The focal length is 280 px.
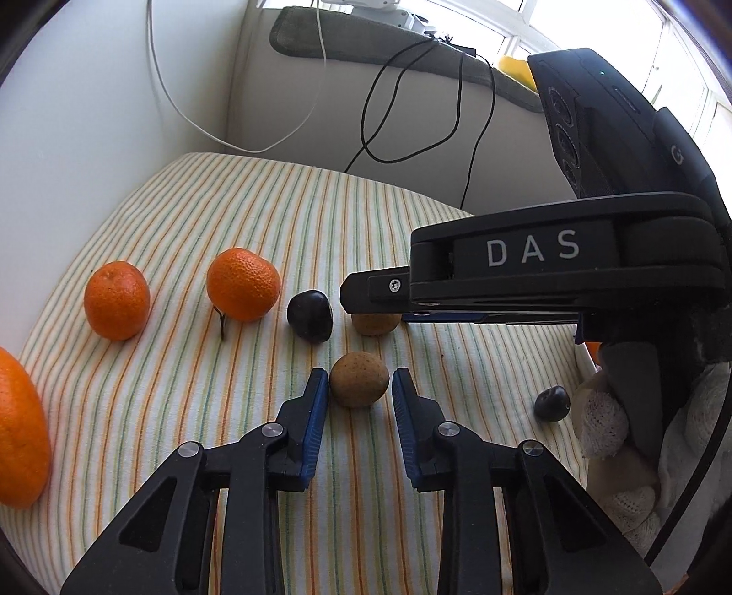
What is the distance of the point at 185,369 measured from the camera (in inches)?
4.25

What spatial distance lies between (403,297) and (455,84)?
0.366 m

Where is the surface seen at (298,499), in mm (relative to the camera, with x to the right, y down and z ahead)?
(-24, 75, 88)

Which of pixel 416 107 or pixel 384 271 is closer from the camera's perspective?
pixel 384 271

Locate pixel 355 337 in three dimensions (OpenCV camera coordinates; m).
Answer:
(-0.002, 0.017, 0.147)

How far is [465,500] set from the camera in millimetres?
50

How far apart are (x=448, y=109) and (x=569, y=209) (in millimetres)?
378

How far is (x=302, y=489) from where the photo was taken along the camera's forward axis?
65mm

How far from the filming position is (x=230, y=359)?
0.389 feet

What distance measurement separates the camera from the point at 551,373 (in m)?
0.170

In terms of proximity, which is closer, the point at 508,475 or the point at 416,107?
the point at 508,475

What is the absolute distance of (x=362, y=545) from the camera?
0.263 feet

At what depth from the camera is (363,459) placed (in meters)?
0.106

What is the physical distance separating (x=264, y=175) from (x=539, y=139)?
0.422 meters

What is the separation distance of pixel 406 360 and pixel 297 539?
10.4cm

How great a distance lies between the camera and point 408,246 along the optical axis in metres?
0.210

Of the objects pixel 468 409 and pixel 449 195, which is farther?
pixel 449 195

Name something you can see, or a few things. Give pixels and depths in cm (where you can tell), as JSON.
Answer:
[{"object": "striped cloth", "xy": [284, 215], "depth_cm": 19.5}, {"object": "dark plum", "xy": [310, 315], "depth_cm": 12.6}, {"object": "brown round fruit", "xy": [359, 379], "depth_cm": 11.0}, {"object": "white cable", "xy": [183, 116]}]
